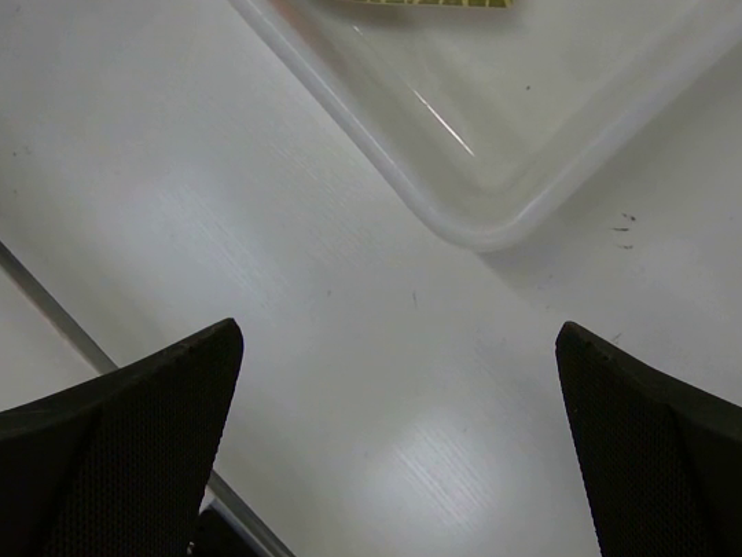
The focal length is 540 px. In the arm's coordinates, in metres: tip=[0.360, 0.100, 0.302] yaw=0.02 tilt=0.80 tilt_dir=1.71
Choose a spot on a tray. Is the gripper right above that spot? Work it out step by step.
Tray: at (484, 112)
Going straight down, the gripper lands at: (458, 258)
Gap right in the image: about 0.019 m
Gap up in the image: about 0.114 m
Image right, in the arm's axes = (cos(yaw), sin(yaw)) = (cos(0.02), sin(0.02)) = (1.000, 0.020)
Image up, in the arm's axes = (-sin(yaw), cos(yaw)) = (-0.020, 1.000)
Move = gap right * image right + gap up * image up = 0.019 * (1.000, 0.020) + 0.114 * (-0.020, 1.000) = (0.017, 0.114) m
Goal = tip + move = (0.360, 0.100) + (0.017, 0.114) = (0.377, 0.214) m
Distance to move = sqrt(0.017^2 + 0.114^2) = 0.115 m
Lined up (within 0.02 m)? 0.115 >= 0.02, so no
